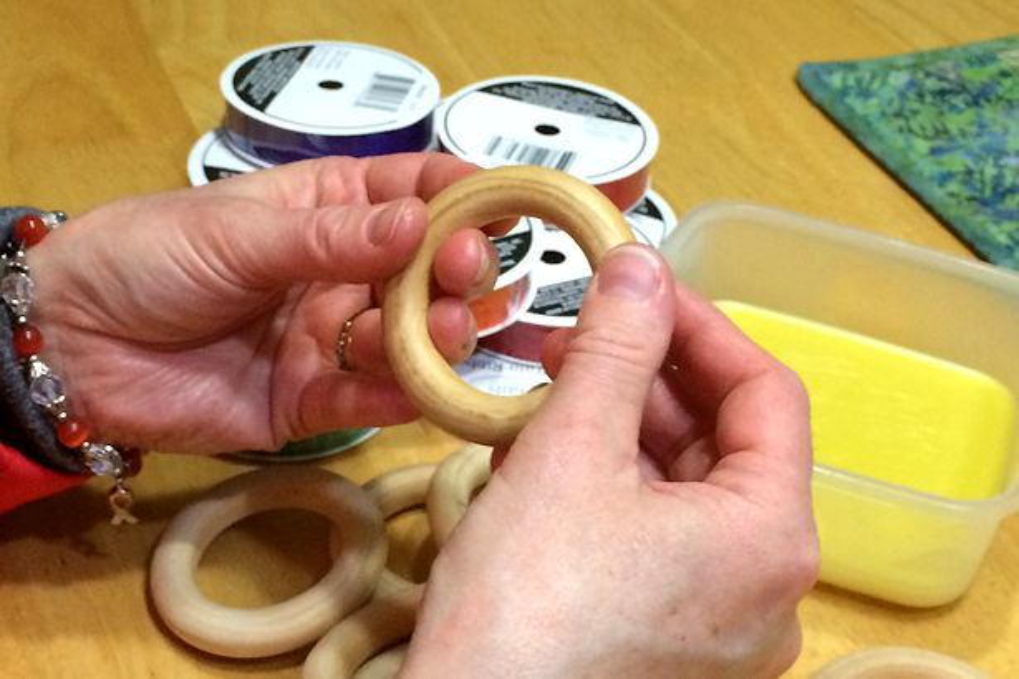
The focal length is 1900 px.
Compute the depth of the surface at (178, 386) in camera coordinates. About 510 mm
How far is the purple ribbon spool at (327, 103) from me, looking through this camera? About 621 mm
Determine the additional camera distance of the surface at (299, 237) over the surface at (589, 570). About 62 mm
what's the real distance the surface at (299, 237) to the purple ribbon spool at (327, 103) About 168 mm
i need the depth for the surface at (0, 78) About 686 mm
